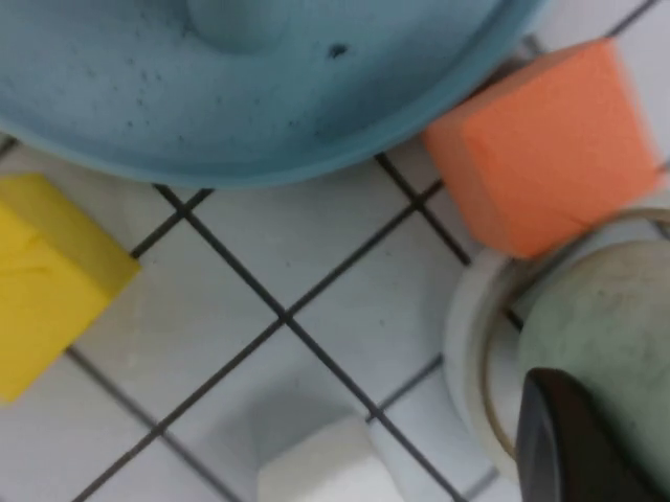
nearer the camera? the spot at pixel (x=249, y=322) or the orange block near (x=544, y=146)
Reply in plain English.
Pretty sure it's the orange block near (x=544, y=146).
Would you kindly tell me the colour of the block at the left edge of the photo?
Yellow
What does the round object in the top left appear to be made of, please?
Possibly plastic or glazed ceramic
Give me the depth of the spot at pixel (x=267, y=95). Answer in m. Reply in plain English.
It's roughly 0.167 metres from the lens.
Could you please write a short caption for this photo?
Colourful blocks and round dishes sit on a white surface crossed by dark lines.
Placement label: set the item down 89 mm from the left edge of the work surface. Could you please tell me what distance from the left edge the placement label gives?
The placement label gives 89 mm from the left edge.
